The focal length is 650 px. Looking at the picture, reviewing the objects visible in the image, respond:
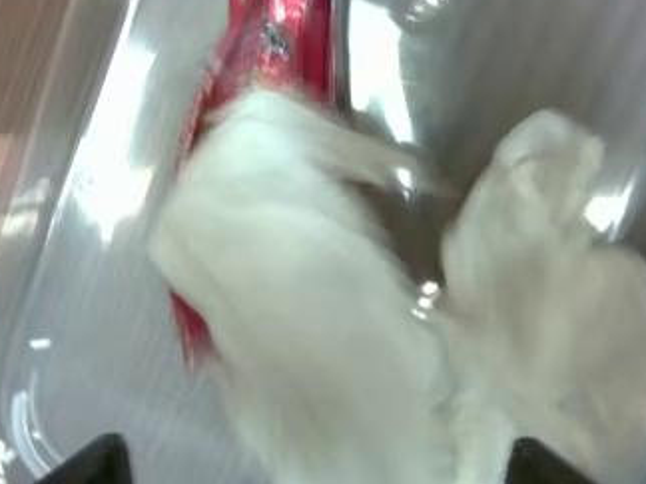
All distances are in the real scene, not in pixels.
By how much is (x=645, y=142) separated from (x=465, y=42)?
0.190ft

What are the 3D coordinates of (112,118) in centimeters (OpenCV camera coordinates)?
(-6.5, -3.8, 20.0)

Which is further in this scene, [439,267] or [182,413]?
[182,413]

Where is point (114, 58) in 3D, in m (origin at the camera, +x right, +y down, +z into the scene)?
(-0.064, -0.056, 0.196)

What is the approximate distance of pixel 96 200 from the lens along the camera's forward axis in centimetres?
20.5

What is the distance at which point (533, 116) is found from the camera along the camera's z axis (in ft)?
0.604

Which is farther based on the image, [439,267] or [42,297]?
[42,297]

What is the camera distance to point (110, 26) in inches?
7.64

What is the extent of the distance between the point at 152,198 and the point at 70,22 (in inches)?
2.31

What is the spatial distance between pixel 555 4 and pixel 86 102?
0.462 ft

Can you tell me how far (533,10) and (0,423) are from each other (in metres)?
0.218

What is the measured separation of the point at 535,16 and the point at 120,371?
0.553ft

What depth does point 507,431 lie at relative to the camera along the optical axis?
187mm

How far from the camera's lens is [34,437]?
223 mm

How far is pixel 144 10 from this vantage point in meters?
0.193

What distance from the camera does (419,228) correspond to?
19.3 cm

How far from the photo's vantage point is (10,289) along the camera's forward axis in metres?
0.215

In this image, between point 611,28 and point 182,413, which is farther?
point 182,413

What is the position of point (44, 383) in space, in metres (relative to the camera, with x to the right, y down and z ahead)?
(-0.095, 0.048, 0.219)

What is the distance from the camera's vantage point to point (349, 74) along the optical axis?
0.188m

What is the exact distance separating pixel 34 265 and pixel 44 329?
22 millimetres
